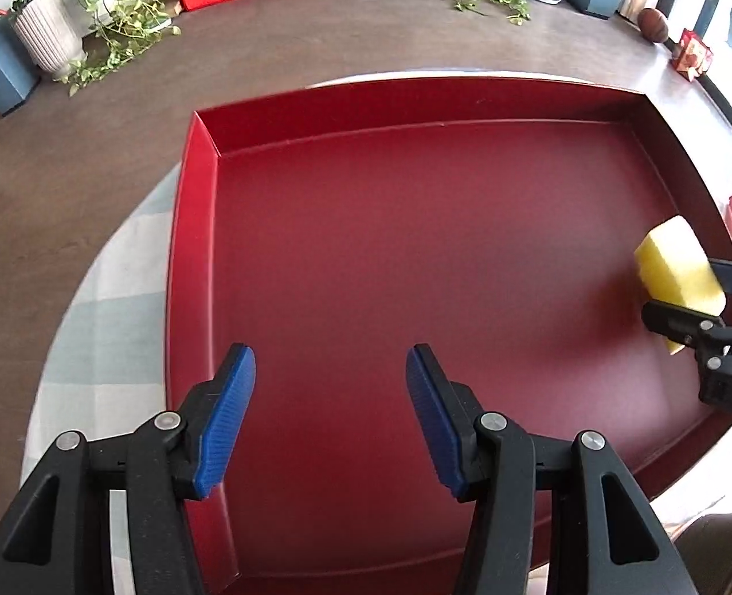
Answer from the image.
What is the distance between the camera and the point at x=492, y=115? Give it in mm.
214 millimeters.
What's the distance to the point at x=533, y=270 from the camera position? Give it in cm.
18.2 centimeters.
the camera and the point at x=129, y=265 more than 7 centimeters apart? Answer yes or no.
Yes.
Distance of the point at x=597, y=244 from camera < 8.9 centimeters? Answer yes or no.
No.
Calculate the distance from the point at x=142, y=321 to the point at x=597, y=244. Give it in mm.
276 millimeters.
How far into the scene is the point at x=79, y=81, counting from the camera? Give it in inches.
36.7 inches.
